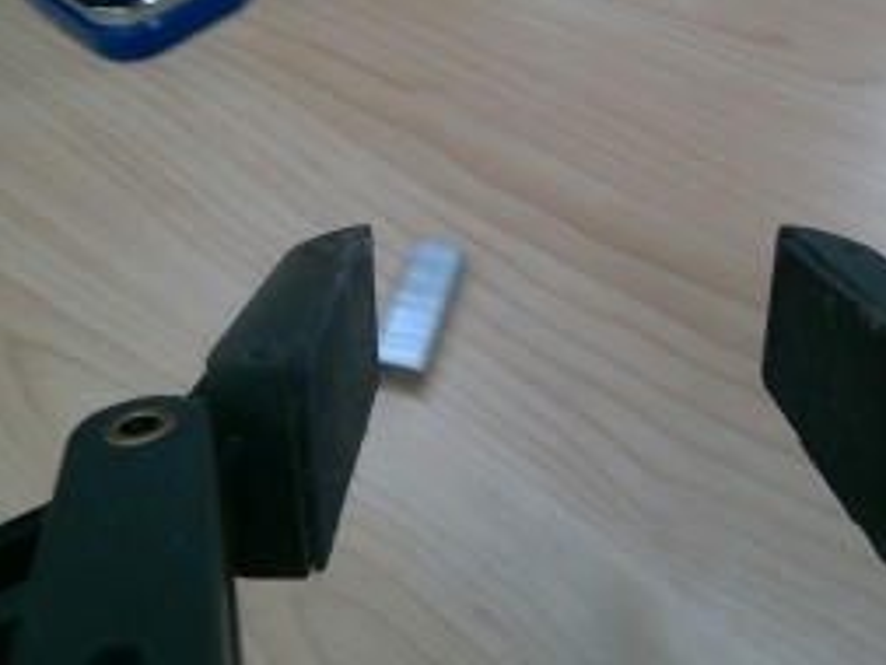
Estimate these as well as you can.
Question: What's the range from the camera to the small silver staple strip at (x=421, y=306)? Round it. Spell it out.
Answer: Eighteen centimetres

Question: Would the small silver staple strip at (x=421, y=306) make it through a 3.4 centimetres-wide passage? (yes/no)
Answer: Yes

